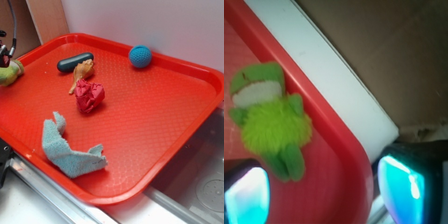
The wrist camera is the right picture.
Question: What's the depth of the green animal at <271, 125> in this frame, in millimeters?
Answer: Around 82 mm.

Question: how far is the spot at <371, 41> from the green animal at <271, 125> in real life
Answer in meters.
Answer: Around 0.087 m.

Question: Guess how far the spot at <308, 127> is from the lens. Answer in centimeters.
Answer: Around 9.6 cm.

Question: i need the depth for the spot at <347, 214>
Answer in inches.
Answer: Around 4.4 in.

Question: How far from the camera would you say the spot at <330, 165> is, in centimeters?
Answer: Around 12.2 cm.

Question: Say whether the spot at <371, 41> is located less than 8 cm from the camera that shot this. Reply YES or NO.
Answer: NO.

